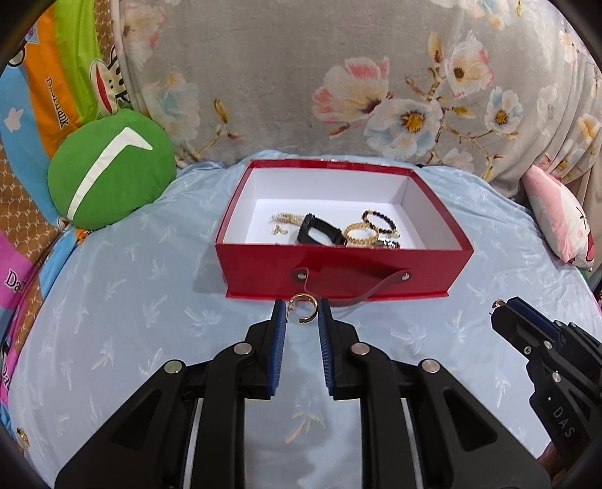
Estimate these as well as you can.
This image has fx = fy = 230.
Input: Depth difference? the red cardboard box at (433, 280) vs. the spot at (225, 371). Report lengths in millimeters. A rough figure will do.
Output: 212 millimetres
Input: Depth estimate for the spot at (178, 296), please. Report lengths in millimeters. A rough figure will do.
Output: 285 millimetres
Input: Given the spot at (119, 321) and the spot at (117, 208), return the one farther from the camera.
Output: the spot at (117, 208)
